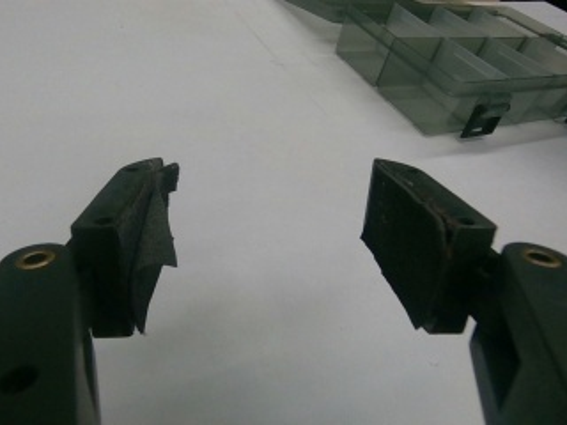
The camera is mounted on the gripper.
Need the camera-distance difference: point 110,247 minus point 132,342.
approximately -6.0 centimeters
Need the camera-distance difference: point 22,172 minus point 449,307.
approximately 8.6 centimeters
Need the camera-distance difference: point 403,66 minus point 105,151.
approximately 7.9 centimeters
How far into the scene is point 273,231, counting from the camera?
approximately 18.4 centimeters
